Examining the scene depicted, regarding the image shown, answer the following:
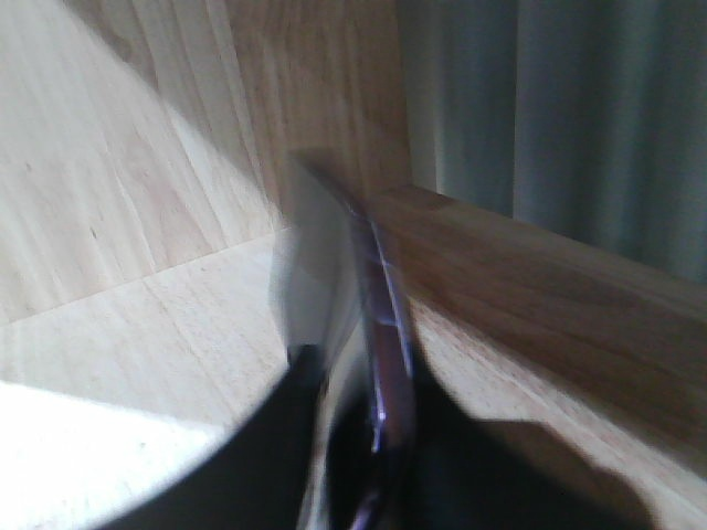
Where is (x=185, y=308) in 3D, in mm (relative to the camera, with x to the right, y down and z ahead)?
(-87, 32, 283)

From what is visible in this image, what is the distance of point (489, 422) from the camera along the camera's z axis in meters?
0.190

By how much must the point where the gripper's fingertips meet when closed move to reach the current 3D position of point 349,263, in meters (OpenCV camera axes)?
(-0.001, -0.027, -0.012)

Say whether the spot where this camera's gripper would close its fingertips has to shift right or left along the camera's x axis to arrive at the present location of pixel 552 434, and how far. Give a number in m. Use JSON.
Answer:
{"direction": "right", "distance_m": 0.066}

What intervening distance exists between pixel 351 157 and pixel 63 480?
235 mm

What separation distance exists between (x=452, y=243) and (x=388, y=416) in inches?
9.22

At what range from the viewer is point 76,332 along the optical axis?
27.2 centimetres

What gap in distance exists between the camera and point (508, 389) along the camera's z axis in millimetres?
203

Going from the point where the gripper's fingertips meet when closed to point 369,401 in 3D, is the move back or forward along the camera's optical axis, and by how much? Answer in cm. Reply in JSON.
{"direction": "back", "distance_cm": 3.6}

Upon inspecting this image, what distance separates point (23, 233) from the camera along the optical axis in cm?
26.0

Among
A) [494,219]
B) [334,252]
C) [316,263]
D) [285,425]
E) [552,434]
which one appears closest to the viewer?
[285,425]

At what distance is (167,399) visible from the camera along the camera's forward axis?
0.222 m

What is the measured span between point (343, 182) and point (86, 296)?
0.534ft

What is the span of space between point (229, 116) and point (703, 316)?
245mm

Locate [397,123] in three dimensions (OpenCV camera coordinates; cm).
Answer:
(2.9, -8.2, 36.4)

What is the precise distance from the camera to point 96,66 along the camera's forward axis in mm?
256

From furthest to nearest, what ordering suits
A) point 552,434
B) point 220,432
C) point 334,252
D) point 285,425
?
point 220,432
point 552,434
point 334,252
point 285,425

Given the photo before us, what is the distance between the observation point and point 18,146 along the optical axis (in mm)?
248

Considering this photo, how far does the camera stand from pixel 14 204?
25.5 centimetres

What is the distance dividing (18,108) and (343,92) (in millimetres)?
171

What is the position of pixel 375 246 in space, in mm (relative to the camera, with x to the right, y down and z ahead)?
(4, 0, 110)

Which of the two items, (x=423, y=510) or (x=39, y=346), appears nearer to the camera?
(x=423, y=510)

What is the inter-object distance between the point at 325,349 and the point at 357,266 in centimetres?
2.0

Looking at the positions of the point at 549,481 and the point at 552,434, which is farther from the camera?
the point at 552,434

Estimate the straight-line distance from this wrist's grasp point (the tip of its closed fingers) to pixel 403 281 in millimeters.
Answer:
167

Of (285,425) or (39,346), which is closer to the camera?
(285,425)

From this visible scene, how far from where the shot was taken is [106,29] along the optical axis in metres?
0.253
